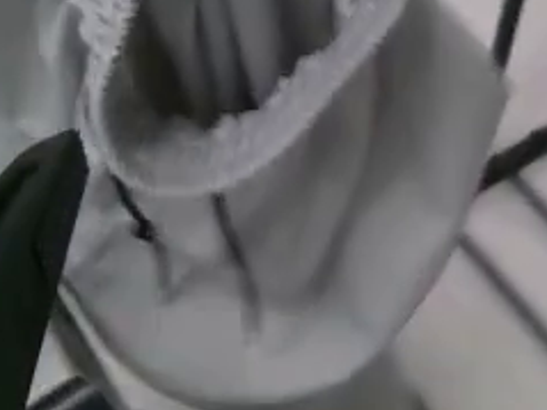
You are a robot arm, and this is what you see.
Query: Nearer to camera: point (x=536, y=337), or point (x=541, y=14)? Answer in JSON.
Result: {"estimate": "point (x=536, y=337)"}
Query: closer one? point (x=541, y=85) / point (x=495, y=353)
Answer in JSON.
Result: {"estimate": "point (x=495, y=353)"}
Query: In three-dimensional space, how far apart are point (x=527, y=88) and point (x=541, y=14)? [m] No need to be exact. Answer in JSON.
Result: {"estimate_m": 0.2}
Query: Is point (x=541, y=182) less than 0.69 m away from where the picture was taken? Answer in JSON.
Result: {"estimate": false}
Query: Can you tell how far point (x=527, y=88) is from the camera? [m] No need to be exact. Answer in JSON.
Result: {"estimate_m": 1.3}
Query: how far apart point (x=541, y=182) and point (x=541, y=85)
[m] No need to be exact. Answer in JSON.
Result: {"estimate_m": 0.2}
